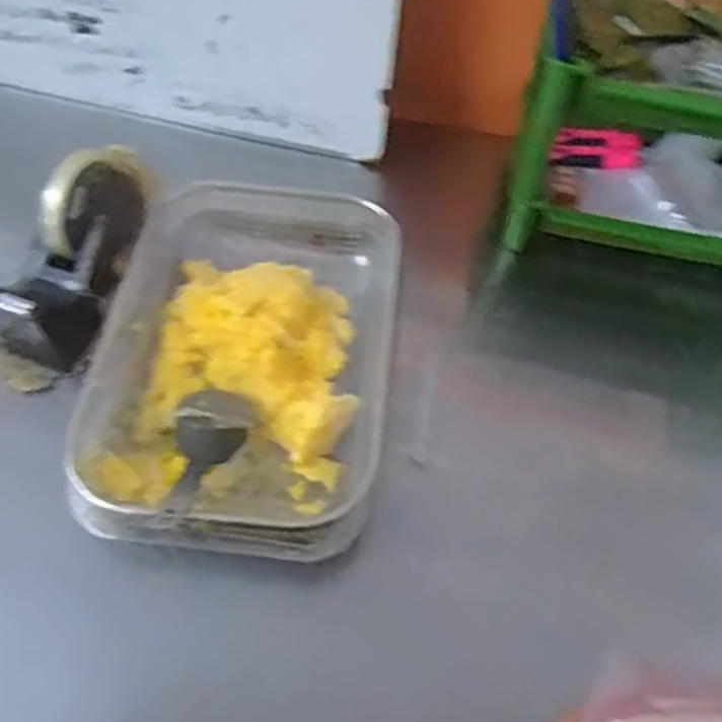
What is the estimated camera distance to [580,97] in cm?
53.0

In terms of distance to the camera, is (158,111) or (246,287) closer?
(246,287)

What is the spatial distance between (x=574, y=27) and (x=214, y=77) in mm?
349

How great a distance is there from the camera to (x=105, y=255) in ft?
1.991

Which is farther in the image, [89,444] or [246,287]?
[246,287]

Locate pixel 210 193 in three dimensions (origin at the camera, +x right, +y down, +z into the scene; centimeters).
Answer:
(-13.1, -14.8, 63.4)

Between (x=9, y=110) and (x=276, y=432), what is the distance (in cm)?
50.9

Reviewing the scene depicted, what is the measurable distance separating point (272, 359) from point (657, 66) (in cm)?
39.4

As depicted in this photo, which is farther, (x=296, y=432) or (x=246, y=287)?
(x=246, y=287)

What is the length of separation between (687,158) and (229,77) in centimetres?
47.3

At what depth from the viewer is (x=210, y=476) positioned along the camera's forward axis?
20.90 inches

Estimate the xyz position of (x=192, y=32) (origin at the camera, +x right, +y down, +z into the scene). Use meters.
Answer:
(-0.158, -0.308, 0.664)

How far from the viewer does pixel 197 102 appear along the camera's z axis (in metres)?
0.735

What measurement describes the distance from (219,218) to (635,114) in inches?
14.10

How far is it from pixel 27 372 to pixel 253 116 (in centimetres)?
32.8

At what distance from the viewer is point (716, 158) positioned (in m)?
0.718

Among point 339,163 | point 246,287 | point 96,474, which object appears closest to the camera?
point 96,474

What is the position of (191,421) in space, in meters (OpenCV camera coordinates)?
(-0.120, 0.041, 0.538)

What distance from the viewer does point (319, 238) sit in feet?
2.161

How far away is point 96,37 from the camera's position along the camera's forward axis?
27.29 inches

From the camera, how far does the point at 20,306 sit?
22.07 inches

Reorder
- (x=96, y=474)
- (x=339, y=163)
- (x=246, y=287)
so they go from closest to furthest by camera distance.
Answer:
(x=96, y=474) < (x=246, y=287) < (x=339, y=163)

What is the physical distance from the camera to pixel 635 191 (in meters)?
0.677
